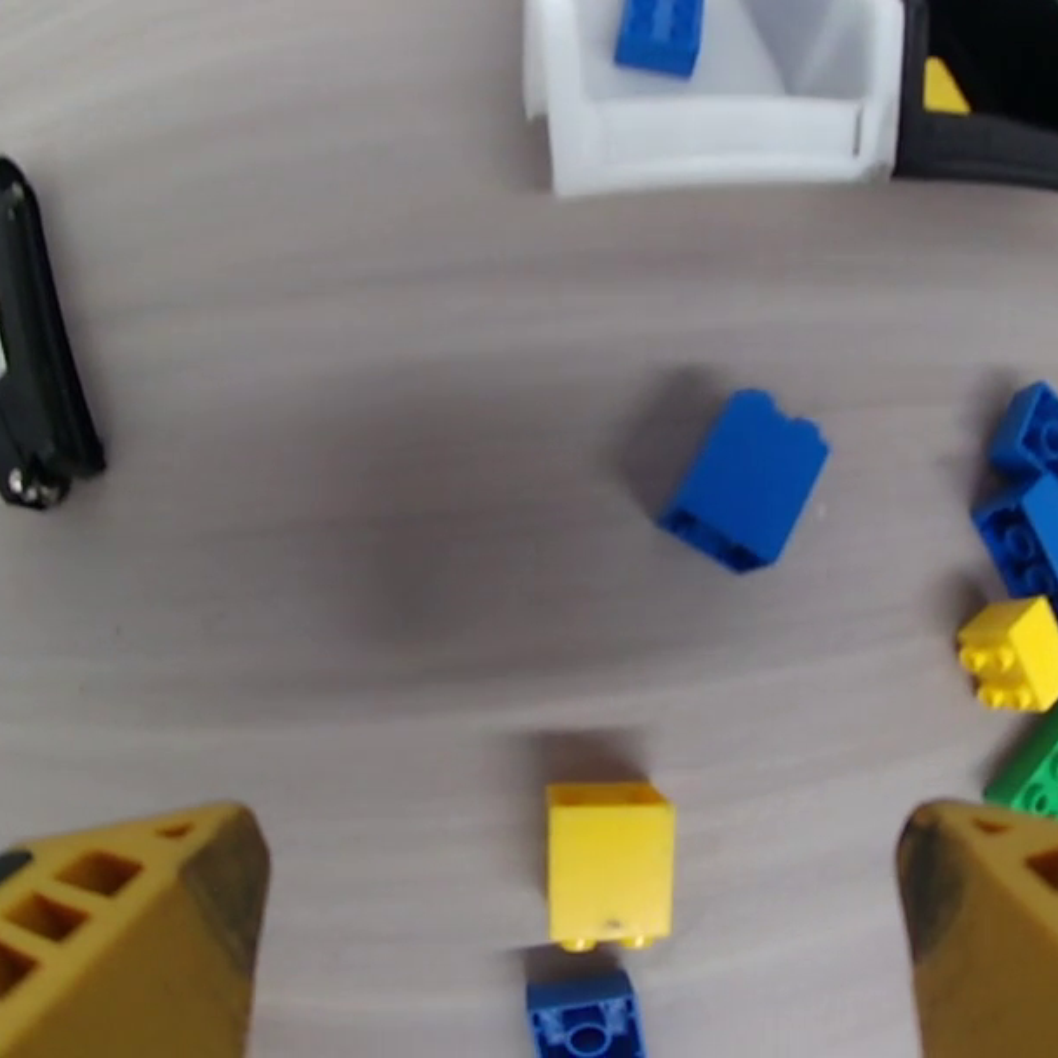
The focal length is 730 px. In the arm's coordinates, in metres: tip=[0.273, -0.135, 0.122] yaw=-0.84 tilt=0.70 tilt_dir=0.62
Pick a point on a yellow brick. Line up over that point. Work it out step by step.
Yellow brick: pixel (608, 865)
Spot straight below the gripper: (537, 758)
Gap right in the picture ≈ 0.016 m
Gap up in the picture ≈ -0.025 m
Picture right, in the arm's axes = (cos(yaw), sin(yaw)) = (cos(-0.84), sin(-0.84)) = (0.667, -0.745)
Picture up, in the arm's axes = (-sin(yaw), cos(yaw)) = (0.745, 0.667)
Move = gap right · picture right + gap up · picture up = 0.016 · (0.667, -0.745) + (-0.025) · (0.745, 0.667) = (-0.008, -0.029) m
Goal = tip + move = (0.273, -0.135) + (-0.008, -0.029) = (0.265, -0.164) m
Length of the move = √((-0.008)² + (-0.029)²) = 0.030 m
Lined up before moving (within 0.02 m)? 0.030 ≥ 0.02, so no
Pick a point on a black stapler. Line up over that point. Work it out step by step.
Black stapler: pixel (6, 331)
Spot straight below the gripper: (537, 758)
Gap right in the picture ≈ -0.189 m
Gap up in the picture ≈ 0.125 m
Picture right, in the arm's axes = (cos(yaw), sin(yaw)) = (cos(-0.84), sin(-0.84)) = (0.667, -0.745)
Picture up, in the arm's axes = (-sin(yaw), cos(yaw)) = (0.745, 0.667)
Move = gap right · picture right + gap up · picture up = -0.189 · (0.667, -0.745) + 0.125 · (0.745, 0.667) = (-0.033, 0.224) m
Goal = tip + move = (0.273, -0.135) + (-0.033, 0.224) = (0.240, 0.089) m
Length of the move = √((-0.033)² + 0.224²) = 0.226 m
Lined up before moving (within 0.02 m)? 0.226 ≥ 0.02, so no
